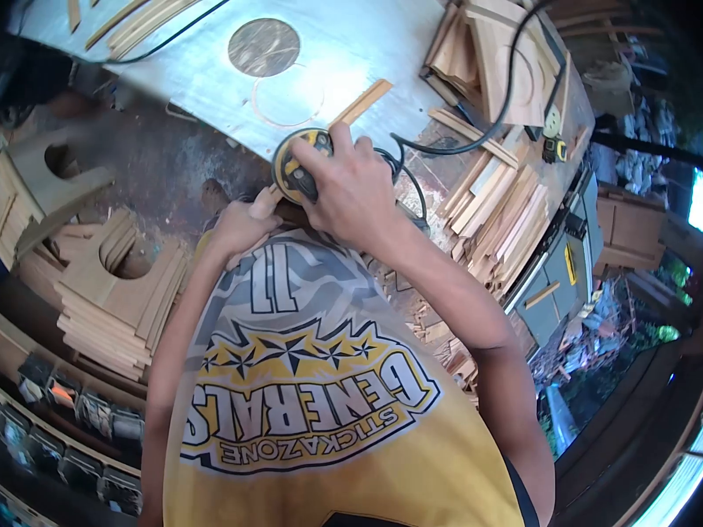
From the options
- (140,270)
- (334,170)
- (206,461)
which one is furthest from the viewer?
(140,270)

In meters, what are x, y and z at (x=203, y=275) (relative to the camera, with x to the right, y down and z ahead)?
(-0.192, 0.014, 0.317)

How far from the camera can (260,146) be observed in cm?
37.1

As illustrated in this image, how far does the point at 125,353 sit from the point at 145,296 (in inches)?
9.27

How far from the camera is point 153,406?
22.3cm

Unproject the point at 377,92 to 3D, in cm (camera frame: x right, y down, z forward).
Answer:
(4.6, -28.1, 37.9)

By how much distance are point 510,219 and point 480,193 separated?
0.293ft

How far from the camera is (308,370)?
23.0 centimetres

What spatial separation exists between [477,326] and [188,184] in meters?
1.224

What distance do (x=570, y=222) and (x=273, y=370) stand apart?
1.035m

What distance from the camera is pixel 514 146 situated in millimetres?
491

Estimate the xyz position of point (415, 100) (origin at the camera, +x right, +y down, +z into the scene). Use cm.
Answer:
(11.9, -29.6, 41.7)

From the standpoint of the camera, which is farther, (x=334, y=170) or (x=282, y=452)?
(x=334, y=170)

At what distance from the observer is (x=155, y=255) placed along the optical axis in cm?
106.1

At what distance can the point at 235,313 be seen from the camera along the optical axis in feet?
0.889

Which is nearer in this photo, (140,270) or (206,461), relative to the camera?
(206,461)

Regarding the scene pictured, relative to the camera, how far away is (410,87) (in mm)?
402

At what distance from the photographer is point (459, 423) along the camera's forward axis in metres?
0.189

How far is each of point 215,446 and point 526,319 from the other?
102.9 cm

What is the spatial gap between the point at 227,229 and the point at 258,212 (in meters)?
0.055

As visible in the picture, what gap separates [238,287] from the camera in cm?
30.0

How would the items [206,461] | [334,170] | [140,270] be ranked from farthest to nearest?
[140,270] → [334,170] → [206,461]
